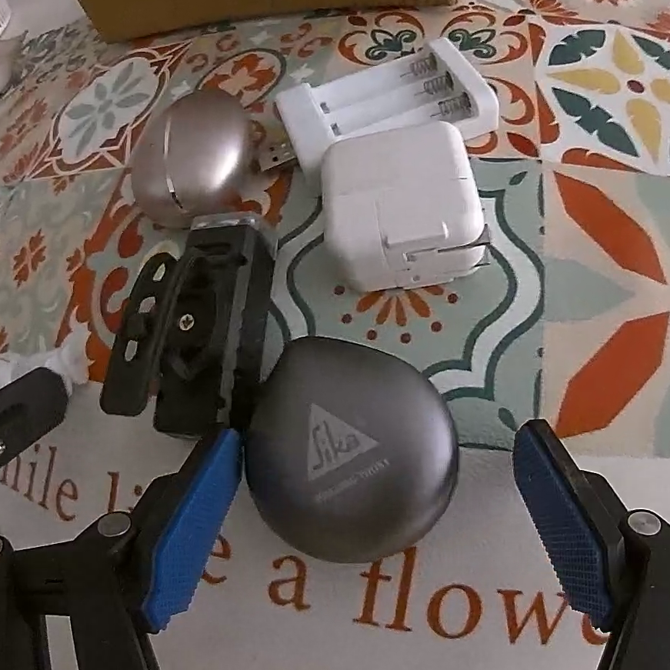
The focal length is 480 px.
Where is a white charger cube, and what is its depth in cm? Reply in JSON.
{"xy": [403, 207], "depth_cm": 12.5}
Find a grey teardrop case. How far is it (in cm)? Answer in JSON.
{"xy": [351, 436], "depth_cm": 10.2}
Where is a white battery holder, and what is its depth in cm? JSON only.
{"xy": [425, 85], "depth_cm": 16.9}
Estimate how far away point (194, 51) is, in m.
0.227
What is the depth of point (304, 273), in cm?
15.6
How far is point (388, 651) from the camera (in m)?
0.106
